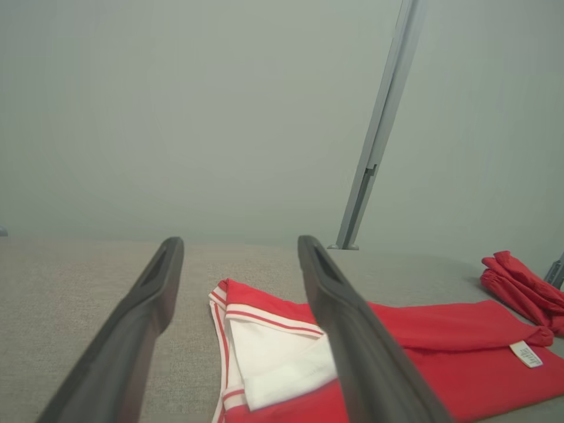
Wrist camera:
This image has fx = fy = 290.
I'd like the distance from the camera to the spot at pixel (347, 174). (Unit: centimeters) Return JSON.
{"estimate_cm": 85.5}
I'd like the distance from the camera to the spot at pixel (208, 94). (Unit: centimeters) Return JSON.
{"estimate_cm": 66.6}
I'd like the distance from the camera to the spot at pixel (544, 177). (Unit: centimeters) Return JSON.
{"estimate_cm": 104.5}
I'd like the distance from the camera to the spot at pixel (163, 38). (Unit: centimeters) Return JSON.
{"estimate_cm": 59.8}
